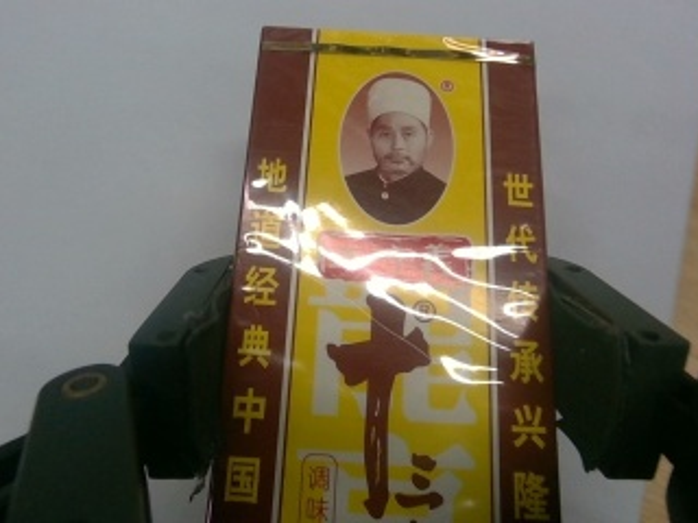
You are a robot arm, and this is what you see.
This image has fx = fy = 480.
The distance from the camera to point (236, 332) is 85 mm.
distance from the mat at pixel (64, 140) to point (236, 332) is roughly 119 mm
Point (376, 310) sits 86 mm from the camera.
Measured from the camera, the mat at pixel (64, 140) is 158 mm away.
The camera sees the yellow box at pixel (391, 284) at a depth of 87 mm.
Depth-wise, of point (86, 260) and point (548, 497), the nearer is point (548, 497).
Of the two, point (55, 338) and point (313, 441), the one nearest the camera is point (313, 441).
